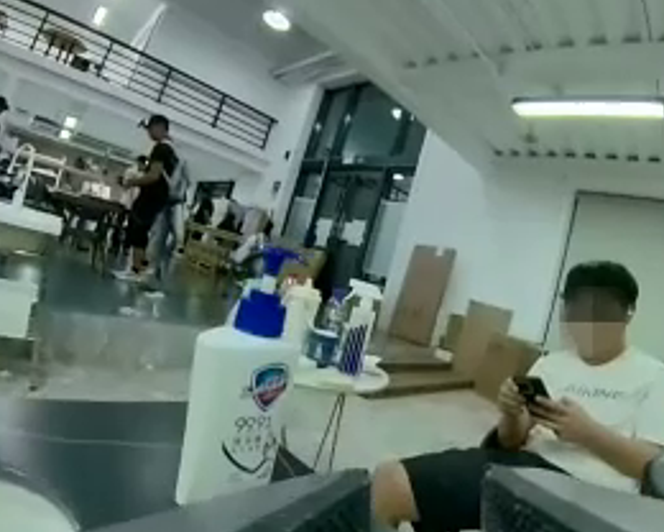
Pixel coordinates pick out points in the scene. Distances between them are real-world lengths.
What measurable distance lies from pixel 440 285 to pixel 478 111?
2.180m

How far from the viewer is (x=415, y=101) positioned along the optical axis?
348.4 centimetres

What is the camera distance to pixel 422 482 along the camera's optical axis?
807 mm

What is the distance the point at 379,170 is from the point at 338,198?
0.879 m

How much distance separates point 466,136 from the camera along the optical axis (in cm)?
405.9

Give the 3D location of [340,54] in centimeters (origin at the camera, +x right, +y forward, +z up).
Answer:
(2.2, 306.4, 177.8)

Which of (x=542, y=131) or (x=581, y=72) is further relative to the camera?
(x=542, y=131)

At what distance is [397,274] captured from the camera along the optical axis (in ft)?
17.119

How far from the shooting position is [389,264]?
534.4cm

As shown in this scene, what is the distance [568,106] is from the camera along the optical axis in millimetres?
2354

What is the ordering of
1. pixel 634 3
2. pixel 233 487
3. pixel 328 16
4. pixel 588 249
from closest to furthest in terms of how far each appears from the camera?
pixel 233 487
pixel 634 3
pixel 328 16
pixel 588 249

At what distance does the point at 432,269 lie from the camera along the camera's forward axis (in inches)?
189.60

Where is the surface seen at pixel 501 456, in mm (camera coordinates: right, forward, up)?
(440, 898, -519)

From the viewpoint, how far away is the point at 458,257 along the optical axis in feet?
15.346

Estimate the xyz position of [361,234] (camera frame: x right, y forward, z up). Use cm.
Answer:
(42.5, 572.0, 47.6)

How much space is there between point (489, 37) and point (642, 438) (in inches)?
110.48

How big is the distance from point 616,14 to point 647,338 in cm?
301.7

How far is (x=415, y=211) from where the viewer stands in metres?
5.247

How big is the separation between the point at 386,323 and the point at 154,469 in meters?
5.060

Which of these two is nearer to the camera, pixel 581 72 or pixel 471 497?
pixel 471 497

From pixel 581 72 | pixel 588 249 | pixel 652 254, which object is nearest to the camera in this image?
pixel 581 72

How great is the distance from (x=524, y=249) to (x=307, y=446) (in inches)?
130.24

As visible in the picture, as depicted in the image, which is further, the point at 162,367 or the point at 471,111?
the point at 471,111
